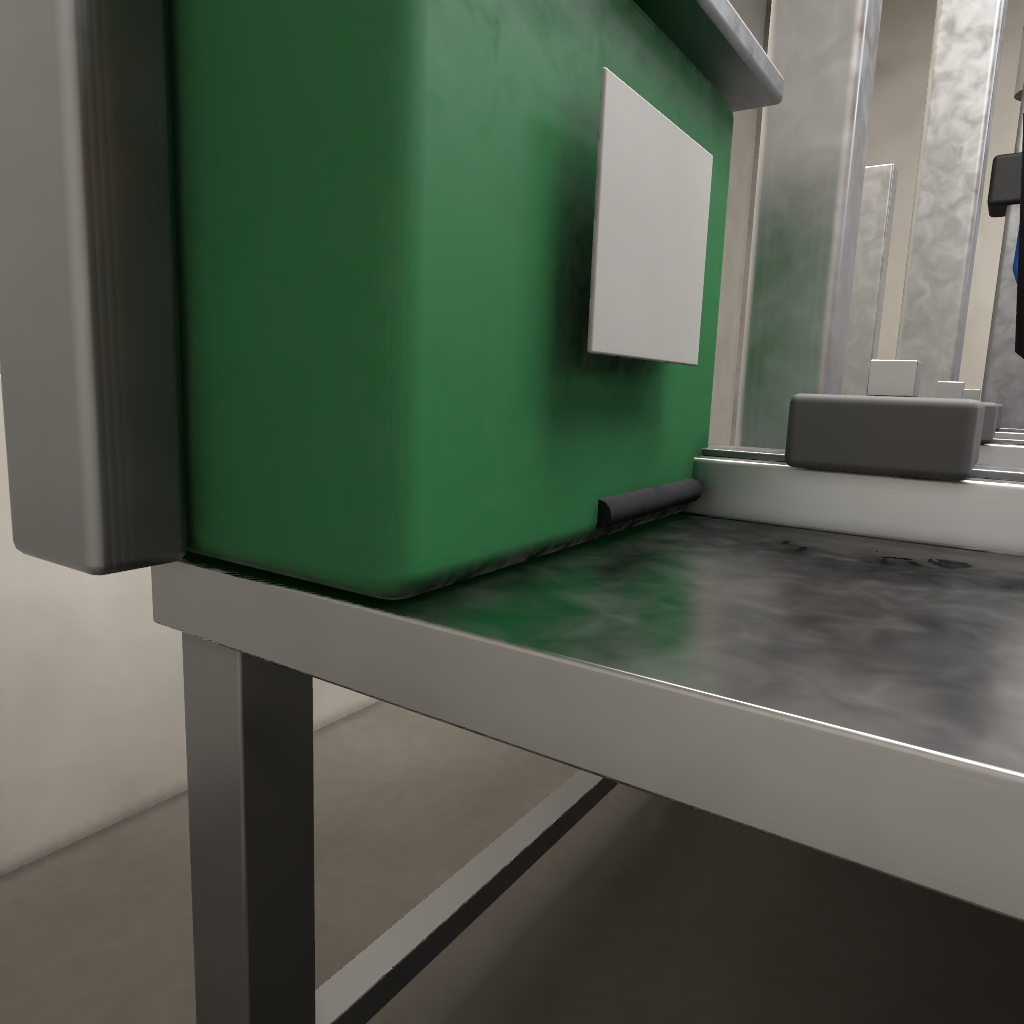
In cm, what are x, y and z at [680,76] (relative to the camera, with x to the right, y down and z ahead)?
(21.0, -54.2, 93.5)

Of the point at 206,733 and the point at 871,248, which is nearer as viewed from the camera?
the point at 206,733

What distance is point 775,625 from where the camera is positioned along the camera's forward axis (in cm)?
61.3

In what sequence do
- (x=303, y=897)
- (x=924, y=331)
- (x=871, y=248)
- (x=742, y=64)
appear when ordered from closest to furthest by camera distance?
(x=303, y=897) → (x=742, y=64) → (x=924, y=331) → (x=871, y=248)

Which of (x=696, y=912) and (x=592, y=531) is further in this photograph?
(x=696, y=912)

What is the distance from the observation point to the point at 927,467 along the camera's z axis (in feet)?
3.05

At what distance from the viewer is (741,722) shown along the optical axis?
45.6 centimetres

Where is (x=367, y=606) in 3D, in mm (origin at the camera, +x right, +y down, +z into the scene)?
(-121, 79, 627)

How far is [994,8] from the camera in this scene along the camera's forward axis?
220.0 centimetres

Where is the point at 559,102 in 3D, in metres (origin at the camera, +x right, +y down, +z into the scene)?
(0.045, -0.390, 0.715)

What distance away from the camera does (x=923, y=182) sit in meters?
2.35

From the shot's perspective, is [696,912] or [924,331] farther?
[924,331]

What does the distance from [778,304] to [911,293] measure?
1274mm

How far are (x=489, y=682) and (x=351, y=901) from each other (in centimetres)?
121.6

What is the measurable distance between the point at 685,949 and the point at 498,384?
49.40 inches

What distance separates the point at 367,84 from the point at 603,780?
4.613 ft

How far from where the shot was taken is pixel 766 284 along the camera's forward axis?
4.723ft

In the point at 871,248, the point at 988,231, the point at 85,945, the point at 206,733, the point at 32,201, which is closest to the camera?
the point at 32,201

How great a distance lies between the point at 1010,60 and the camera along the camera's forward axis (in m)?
4.19

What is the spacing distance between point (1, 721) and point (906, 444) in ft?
5.66

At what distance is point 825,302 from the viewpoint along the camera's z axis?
4.548 feet

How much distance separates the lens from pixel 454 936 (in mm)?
1184

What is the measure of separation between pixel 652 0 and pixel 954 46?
2018mm
